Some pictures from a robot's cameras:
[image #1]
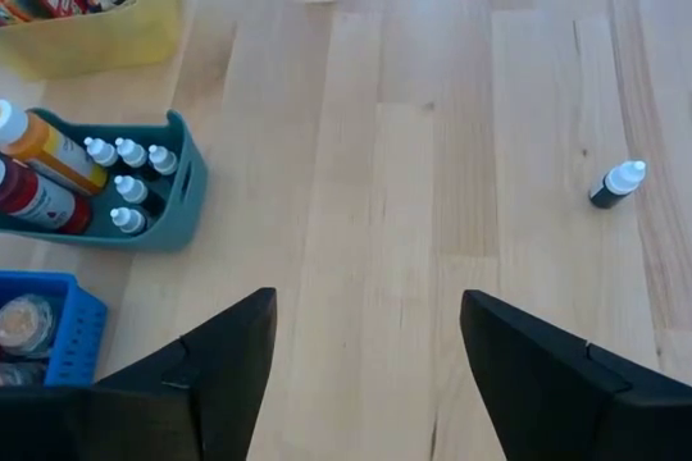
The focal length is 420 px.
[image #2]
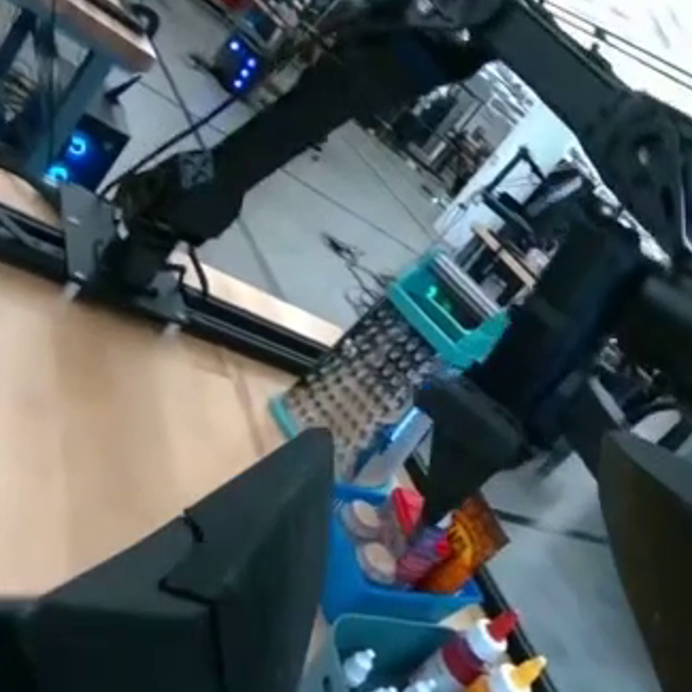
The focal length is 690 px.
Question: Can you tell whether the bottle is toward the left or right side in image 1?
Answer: left

